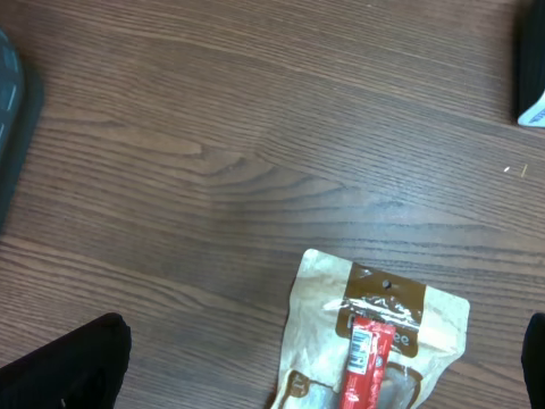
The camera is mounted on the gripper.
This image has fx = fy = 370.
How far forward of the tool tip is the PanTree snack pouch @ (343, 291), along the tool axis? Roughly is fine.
Roughly 19 centimetres ahead of the tips.
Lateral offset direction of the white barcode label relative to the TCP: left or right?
From what I can see, right.
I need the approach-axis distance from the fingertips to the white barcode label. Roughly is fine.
15 centimetres.
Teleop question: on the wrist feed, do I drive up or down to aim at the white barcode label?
Go down to aim at the white barcode label.
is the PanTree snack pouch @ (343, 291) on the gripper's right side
Yes
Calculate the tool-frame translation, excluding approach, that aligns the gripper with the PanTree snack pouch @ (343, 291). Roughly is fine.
Shift 2 centimetres right and 14 centimetres down.
